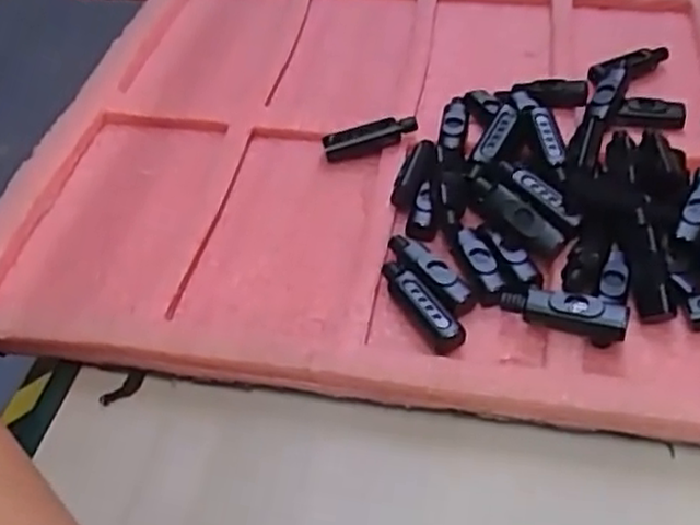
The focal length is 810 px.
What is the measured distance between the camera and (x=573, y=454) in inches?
13.83

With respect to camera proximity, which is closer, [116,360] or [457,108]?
[116,360]

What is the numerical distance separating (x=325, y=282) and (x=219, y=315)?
0.055 metres

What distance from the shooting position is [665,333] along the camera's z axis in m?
0.379

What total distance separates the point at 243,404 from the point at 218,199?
0.124 m

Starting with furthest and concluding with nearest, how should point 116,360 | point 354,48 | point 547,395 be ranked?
1. point 354,48
2. point 116,360
3. point 547,395

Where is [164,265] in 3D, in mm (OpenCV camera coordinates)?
(-95, 1, 413)

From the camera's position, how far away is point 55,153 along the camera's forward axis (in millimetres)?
474

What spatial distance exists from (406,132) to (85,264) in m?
0.194

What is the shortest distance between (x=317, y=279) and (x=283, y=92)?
0.533ft

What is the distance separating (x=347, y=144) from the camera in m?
0.470

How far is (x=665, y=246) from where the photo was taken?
39.0cm

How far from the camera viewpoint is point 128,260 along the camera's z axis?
0.423 m

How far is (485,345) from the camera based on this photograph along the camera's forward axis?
377mm

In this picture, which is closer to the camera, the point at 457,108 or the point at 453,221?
the point at 453,221

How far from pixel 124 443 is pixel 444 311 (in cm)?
15.7

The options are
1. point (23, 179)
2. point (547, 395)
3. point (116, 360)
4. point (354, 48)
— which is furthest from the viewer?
point (354, 48)

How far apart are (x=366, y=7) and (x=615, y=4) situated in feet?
0.590

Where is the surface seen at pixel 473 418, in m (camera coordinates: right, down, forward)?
(0.055, 0.069, 0.364)

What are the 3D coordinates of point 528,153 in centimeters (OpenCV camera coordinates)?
(10.1, -6.2, 45.9)

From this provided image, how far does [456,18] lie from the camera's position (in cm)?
58.7

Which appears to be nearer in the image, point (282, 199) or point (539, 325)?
point (539, 325)

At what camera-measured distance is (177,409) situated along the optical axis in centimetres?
37.9
